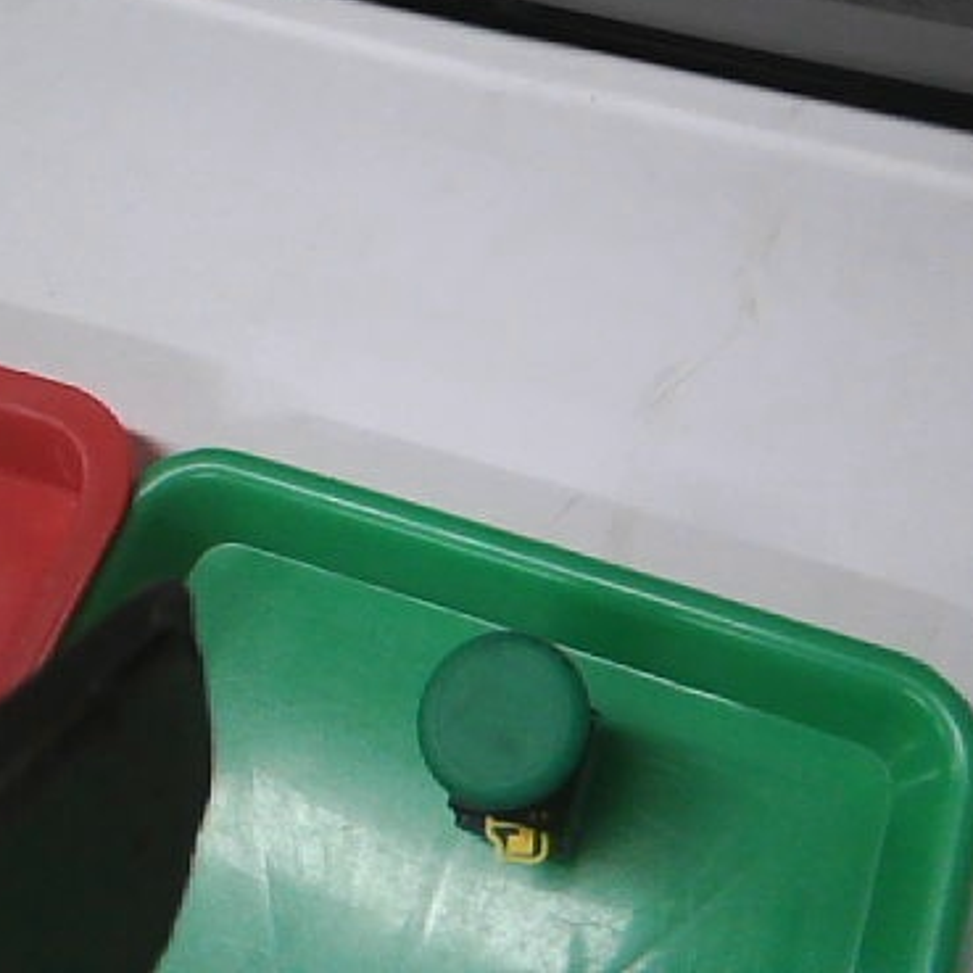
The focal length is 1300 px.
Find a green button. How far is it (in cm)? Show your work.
Position in the image: (504, 707)
Edge pixels: (503, 634), (503, 810)
Apparent size = 810 − 634 = 176 px
True size ≈ 3.7 cm
Distance from the camera = focal length × true size ÷ apparent size = 1300 × 3.7 ÷ 176 = 27.3 cm
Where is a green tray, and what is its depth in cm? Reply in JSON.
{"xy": [787, 781], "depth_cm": 34.9}
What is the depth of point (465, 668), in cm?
29.2
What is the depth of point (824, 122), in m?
0.454
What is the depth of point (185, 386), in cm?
42.0
